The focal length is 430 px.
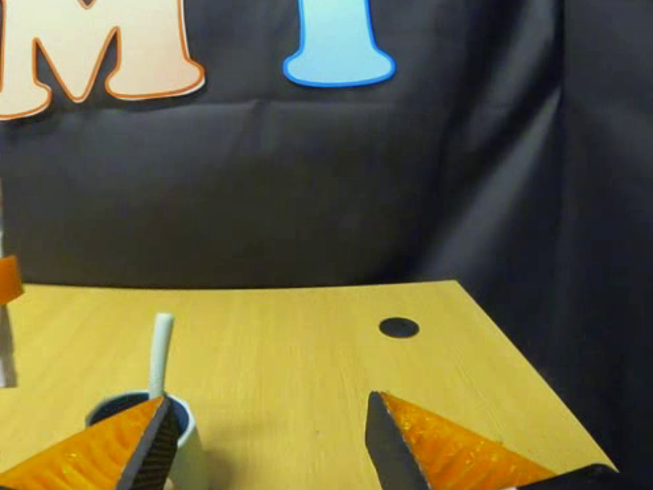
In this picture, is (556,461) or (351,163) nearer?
(556,461)

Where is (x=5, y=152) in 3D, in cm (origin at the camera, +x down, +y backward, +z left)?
(-16.0, -51.1, 50.2)

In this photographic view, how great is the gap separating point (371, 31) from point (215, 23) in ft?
0.764

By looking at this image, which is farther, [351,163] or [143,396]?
[351,163]

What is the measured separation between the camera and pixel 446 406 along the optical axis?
0.397 metres

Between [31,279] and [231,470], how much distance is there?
55.4cm

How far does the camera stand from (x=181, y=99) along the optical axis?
1.790 ft

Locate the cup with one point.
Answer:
(185, 447)

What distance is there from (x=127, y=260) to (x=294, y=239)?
276 millimetres

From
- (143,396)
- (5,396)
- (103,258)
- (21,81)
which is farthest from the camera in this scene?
(103,258)

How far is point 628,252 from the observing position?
1.953 ft

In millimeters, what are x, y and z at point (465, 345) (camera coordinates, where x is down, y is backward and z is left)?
(145, -507, -178)

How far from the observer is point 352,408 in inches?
15.69

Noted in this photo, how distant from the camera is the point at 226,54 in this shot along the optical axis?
537mm

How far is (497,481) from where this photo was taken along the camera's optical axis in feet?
0.285

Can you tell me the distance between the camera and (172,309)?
58.7 cm

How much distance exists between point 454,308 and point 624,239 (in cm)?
34.6

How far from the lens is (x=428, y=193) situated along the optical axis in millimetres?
675
